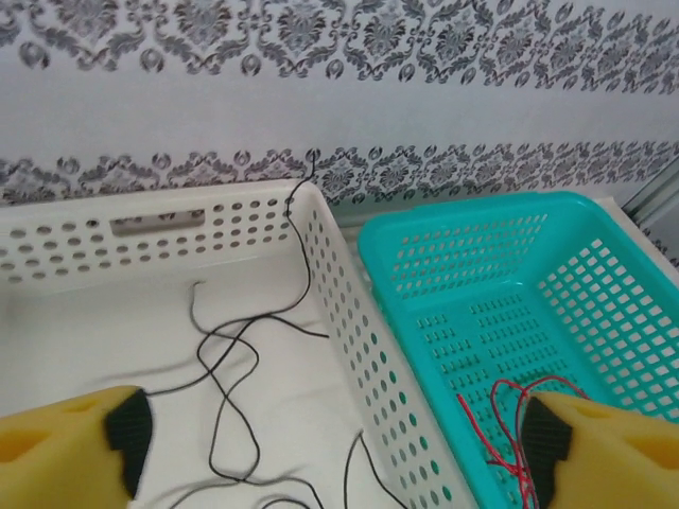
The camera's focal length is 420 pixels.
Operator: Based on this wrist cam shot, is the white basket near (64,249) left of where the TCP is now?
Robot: Yes
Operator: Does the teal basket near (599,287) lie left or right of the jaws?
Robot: I'd say right.
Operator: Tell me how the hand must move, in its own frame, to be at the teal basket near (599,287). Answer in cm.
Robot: In the end effector's own frame, reaching the teal basket near (599,287) takes a move of 24.6 cm to the right, 12.2 cm down and 26.6 cm forward.
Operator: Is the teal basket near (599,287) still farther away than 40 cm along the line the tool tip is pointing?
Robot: No
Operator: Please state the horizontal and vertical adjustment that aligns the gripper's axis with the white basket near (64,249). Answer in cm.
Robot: Go 19.4 cm to the left and 5.3 cm down.
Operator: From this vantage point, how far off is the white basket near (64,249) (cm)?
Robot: The depth is 29.6 cm.
